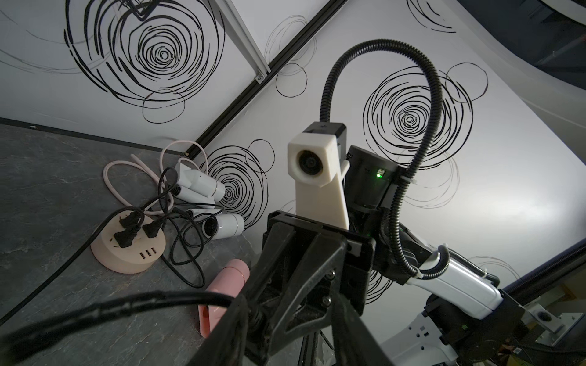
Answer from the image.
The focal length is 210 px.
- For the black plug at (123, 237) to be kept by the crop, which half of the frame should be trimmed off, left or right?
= right
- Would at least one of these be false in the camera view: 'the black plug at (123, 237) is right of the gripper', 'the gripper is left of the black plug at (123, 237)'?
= yes
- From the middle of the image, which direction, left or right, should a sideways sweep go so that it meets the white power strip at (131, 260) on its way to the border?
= left
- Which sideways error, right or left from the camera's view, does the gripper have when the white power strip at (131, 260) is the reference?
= right
